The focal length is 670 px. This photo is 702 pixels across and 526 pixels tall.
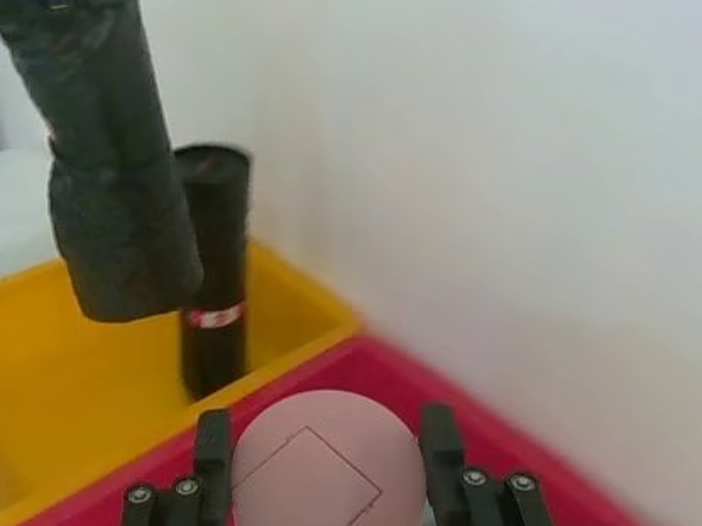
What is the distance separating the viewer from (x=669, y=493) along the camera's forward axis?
299 millimetres

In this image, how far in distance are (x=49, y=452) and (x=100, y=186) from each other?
214mm

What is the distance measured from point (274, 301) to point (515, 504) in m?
0.31

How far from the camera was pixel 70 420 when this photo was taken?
15.92 inches

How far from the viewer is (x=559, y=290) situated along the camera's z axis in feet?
0.99

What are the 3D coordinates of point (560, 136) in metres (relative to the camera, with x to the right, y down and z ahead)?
(0.083, -0.051, 0.276)

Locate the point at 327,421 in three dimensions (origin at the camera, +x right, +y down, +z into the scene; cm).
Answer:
(-0.6, 4.1, 17.1)

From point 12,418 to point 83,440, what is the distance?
0.05 meters

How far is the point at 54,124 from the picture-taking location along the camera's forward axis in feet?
0.78

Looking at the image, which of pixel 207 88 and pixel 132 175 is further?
pixel 207 88

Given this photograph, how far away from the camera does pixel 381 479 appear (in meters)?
0.16

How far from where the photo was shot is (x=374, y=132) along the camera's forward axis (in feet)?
1.14

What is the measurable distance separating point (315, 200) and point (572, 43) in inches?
7.25

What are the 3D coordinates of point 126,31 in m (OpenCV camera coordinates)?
(-0.078, -0.081, 0.228)

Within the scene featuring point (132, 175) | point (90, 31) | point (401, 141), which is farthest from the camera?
point (401, 141)

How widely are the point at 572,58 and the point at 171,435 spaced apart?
0.784 ft

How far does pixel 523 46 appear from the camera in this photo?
0.898 feet

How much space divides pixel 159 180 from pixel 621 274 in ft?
0.62

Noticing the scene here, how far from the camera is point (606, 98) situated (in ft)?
0.85

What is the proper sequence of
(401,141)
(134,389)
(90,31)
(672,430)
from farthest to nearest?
(134,389)
(401,141)
(672,430)
(90,31)

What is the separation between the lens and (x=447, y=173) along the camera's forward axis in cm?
32.3

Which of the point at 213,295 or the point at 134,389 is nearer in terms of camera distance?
the point at 213,295
